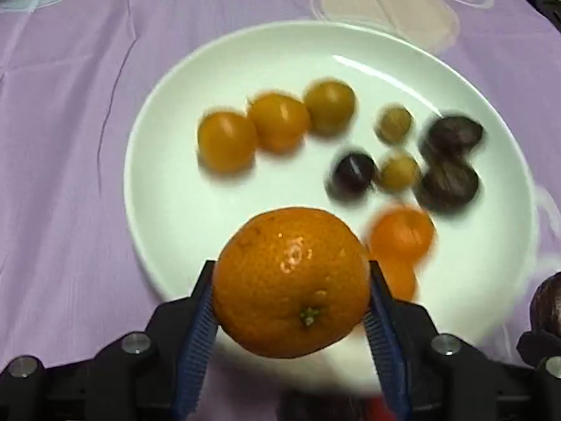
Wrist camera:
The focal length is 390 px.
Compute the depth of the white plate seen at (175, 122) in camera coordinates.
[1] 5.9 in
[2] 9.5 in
2

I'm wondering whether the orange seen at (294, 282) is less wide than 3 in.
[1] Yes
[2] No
1

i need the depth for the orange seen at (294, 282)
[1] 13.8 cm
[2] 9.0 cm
2

